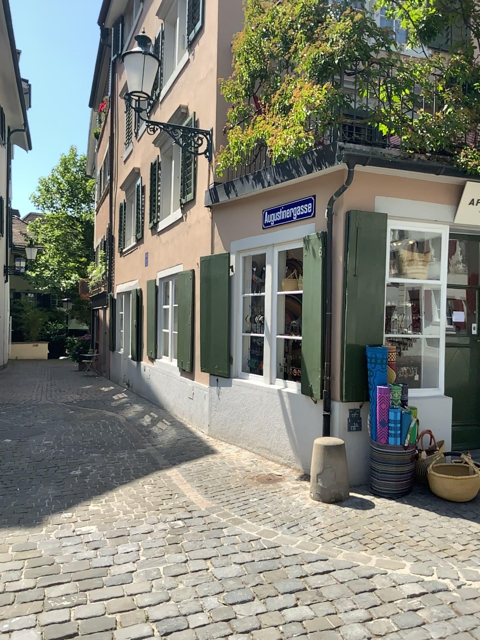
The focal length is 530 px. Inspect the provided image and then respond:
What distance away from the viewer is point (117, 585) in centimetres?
311

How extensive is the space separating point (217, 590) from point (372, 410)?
228cm

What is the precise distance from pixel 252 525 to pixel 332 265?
7.57 ft

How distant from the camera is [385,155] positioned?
187 inches

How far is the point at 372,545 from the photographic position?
141 inches

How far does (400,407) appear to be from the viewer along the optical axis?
4.51m

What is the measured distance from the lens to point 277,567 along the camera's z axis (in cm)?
327

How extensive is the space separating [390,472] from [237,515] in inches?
54.4

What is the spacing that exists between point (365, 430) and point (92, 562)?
102 inches

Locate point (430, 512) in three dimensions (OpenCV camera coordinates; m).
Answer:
(1.46, 1.50, 4.13)

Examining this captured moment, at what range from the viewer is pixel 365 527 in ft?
12.6

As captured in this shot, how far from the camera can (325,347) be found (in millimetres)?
4801

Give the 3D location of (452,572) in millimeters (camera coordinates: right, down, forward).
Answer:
(1270, 1528, 3211)

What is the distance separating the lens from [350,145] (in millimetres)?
4781

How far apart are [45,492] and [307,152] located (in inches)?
152

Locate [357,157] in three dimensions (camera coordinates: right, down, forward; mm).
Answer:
(1047, -1444, 4805)

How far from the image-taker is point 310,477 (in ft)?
14.8
